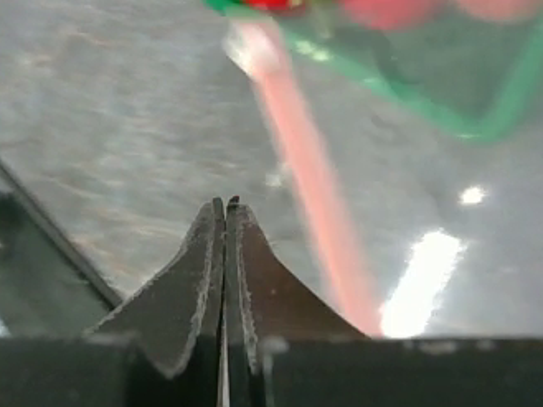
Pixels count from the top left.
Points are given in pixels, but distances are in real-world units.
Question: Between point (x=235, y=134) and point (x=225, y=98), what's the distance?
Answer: Just about 3.3 centimetres.

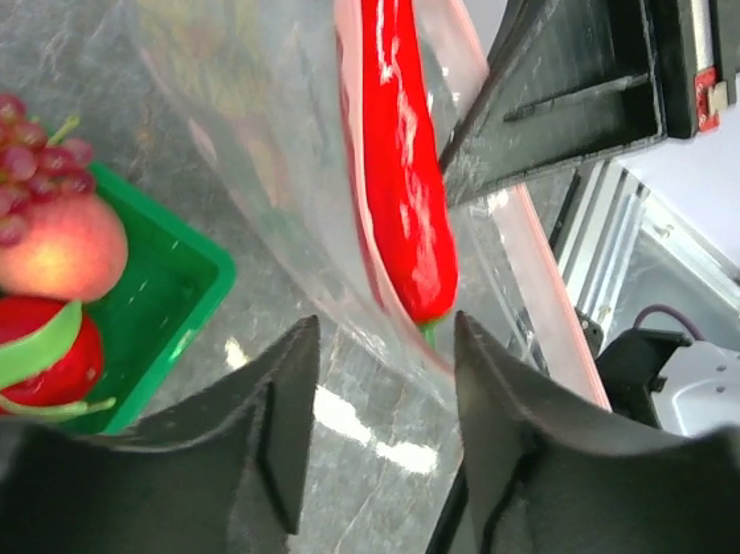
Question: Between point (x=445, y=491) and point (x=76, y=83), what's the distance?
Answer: Just about 44.1 centimetres.

